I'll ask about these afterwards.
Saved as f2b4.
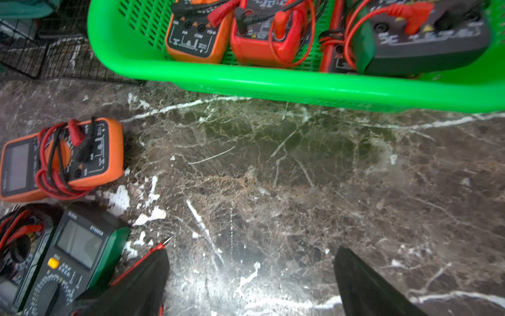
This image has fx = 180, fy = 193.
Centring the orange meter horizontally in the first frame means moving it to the right.
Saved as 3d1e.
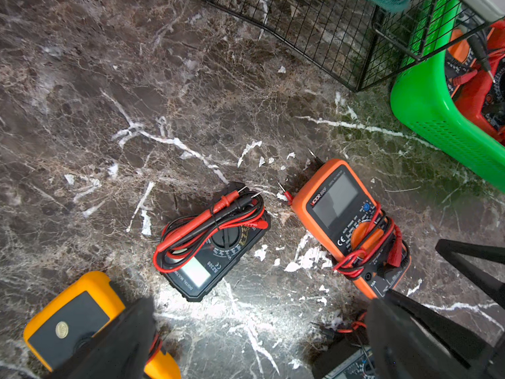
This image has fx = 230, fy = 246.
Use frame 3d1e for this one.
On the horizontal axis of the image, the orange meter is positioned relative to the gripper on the right.
